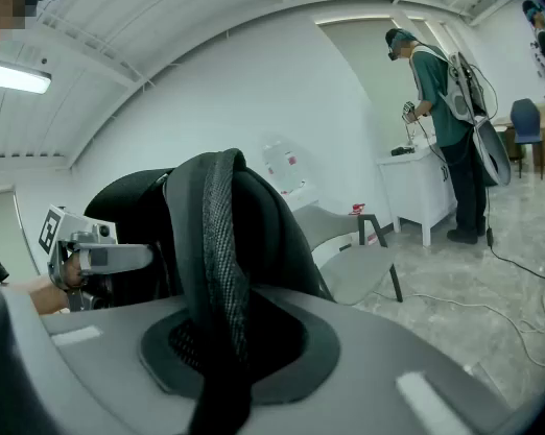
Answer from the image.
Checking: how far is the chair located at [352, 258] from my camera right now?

3.1 feet

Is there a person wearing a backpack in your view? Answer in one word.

Yes

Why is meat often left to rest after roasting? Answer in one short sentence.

Resting helps the meat keep more of its juices when it is cut.

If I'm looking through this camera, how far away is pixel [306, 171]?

4.8 feet

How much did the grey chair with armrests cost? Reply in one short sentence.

I can't tell what the chair cost from the photo.

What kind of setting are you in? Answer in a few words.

An indoor room with white walls

